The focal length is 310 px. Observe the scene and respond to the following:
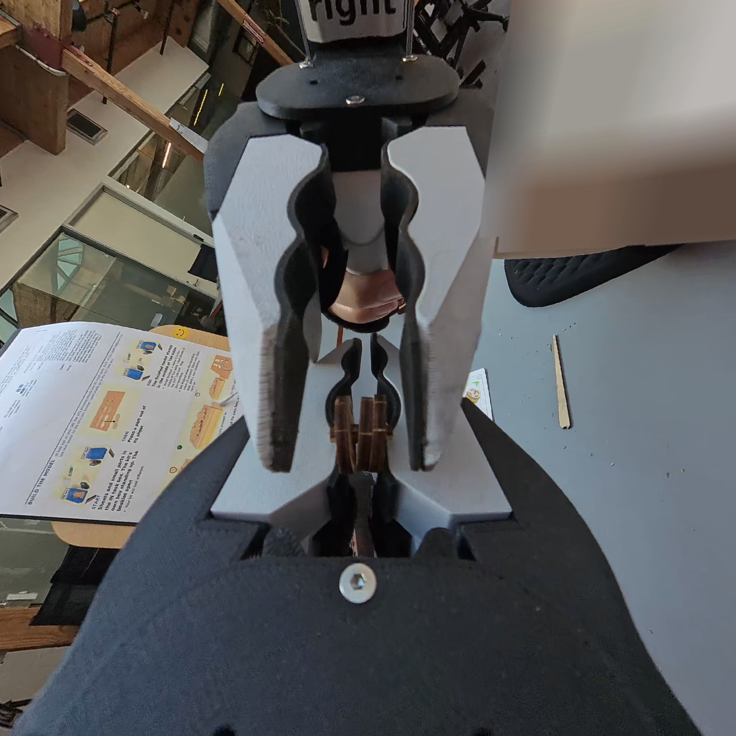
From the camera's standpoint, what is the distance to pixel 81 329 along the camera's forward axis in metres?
0.490

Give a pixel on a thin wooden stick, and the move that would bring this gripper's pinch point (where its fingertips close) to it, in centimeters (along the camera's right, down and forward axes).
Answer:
(561, 382), offset (19.8, 2.9, 16.4)

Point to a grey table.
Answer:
(617, 498)

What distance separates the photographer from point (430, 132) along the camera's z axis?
9.4cm

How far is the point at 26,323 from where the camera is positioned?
3480 mm

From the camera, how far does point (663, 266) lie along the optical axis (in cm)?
28.9

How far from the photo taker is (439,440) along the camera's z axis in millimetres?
57

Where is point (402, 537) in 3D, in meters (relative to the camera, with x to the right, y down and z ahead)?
(0.030, 0.148, 0.270)

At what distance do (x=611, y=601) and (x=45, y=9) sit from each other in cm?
544.8

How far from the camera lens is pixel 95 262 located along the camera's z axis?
12.885ft

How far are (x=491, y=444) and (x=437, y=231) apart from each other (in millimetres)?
54

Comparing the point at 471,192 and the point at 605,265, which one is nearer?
the point at 471,192

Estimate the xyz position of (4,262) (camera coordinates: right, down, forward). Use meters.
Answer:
(-3.836, -1.119, 3.261)

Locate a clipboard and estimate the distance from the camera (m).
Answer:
(92, 534), 0.386 m

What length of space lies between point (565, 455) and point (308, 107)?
1.071ft

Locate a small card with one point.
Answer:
(478, 392)

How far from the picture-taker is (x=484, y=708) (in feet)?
0.126

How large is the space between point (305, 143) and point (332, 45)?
6.5 centimetres

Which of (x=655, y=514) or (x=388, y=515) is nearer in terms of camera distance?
(x=388, y=515)

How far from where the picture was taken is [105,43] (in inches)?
174.82

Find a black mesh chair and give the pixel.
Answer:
[577,275]

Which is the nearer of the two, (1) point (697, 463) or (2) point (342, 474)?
(2) point (342, 474)
